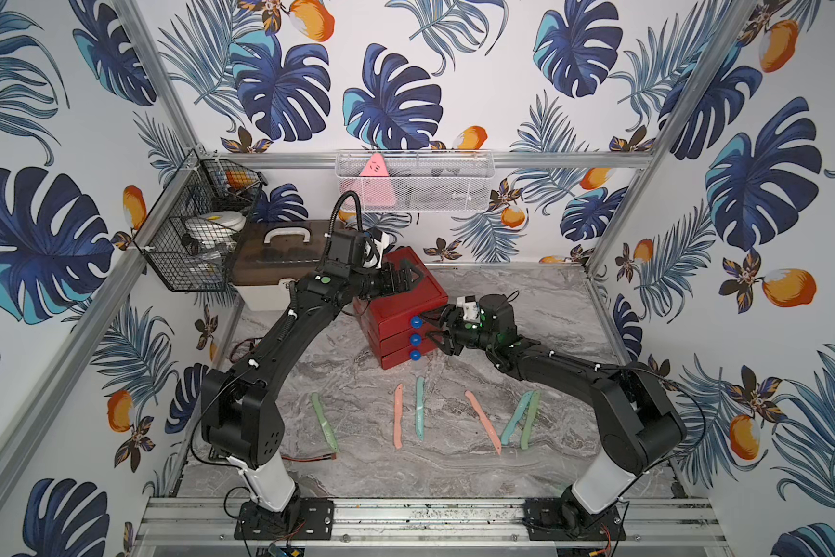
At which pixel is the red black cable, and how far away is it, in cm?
(332, 456), 84.5 cm
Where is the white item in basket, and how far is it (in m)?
(217, 230), 0.817 m
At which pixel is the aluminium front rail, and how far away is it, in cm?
(160, 521), 77.5 cm
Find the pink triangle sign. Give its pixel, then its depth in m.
(376, 168), 0.901 m
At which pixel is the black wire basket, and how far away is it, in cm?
(192, 241), 84.0 cm
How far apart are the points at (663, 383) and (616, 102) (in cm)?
71.1
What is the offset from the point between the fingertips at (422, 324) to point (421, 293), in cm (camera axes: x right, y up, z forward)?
-0.2, 7.6, 0.1
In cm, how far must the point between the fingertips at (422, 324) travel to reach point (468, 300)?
12.8
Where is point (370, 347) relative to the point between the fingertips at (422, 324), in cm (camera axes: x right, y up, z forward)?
-14.1, -7.3, 15.3
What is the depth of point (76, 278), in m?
0.61
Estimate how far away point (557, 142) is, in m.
0.94
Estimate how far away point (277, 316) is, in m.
1.10
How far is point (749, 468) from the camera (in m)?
0.69
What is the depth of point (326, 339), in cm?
105.3
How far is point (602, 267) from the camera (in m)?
1.22
